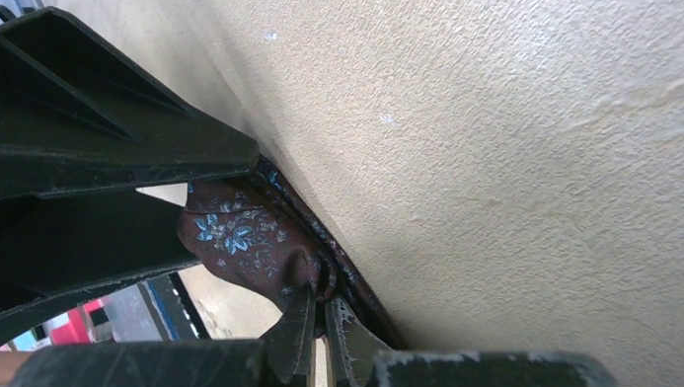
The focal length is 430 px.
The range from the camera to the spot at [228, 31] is 0.157m.
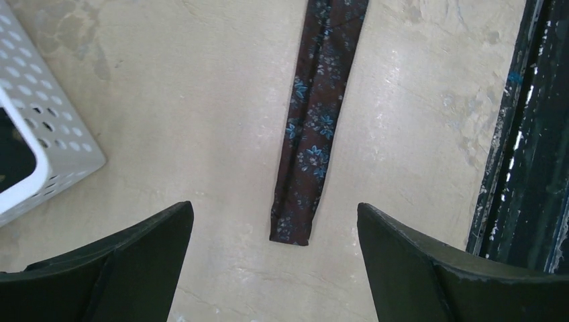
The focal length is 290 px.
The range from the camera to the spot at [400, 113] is 0.273m.
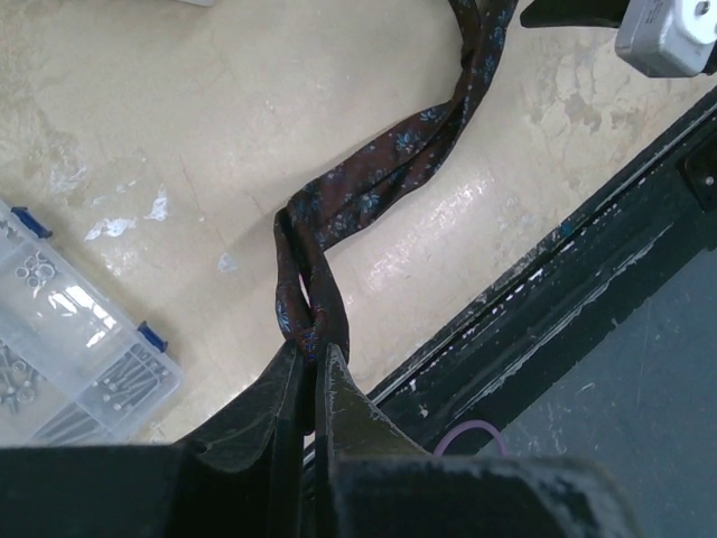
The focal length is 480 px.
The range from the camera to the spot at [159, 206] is 0.385m.
